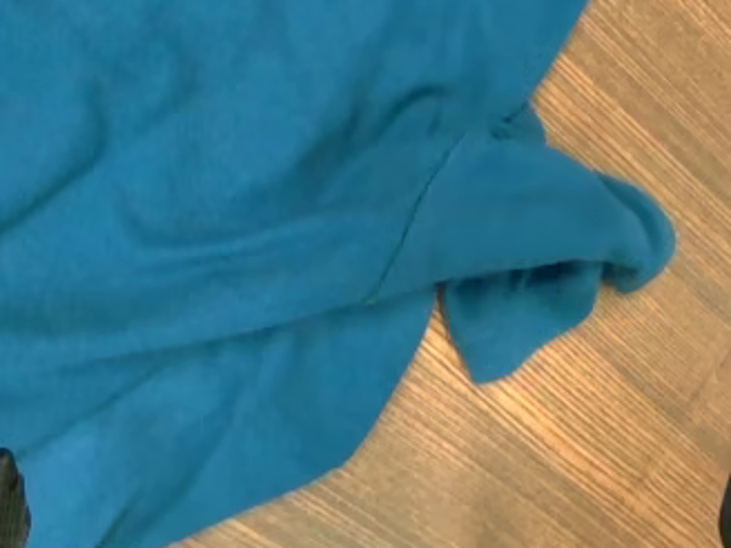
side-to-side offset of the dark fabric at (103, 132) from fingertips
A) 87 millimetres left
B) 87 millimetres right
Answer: A
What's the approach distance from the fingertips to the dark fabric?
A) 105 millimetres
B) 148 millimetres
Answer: B
